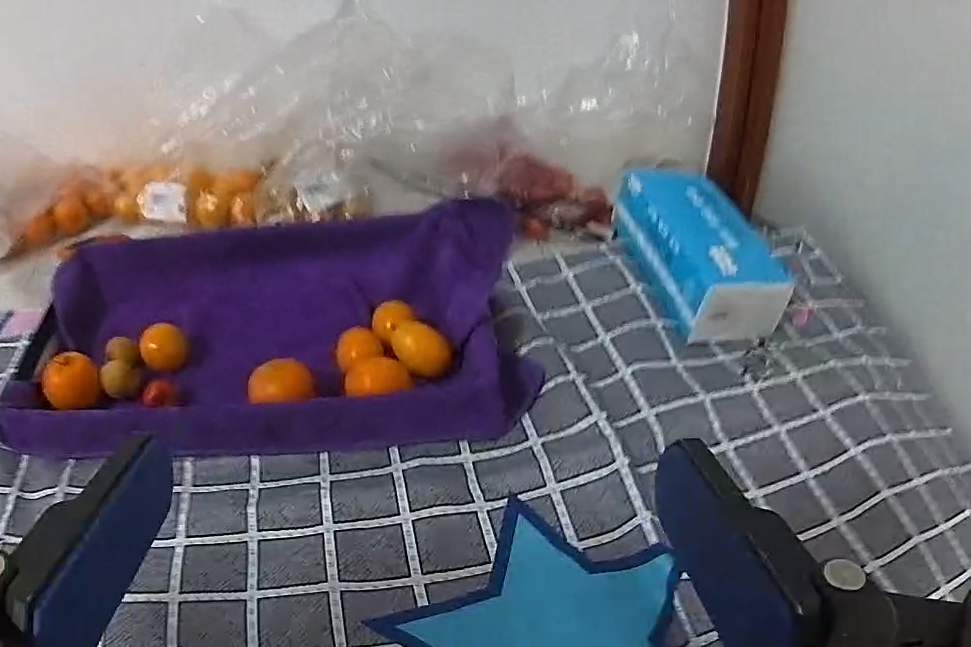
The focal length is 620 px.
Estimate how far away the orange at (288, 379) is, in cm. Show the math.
Physical size ≈ 4.1 cm
Edge pixels: (248, 382), (313, 378)
Apparent size = sqrt((313 - 248)^2 + (382 - 378)^2) = 65 px
Distance = focal length * physical size / apparent size = 620 * 4.1 / 65 = 39.1 cm
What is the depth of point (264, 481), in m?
0.34
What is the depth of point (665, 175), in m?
0.49
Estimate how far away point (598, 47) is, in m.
0.64
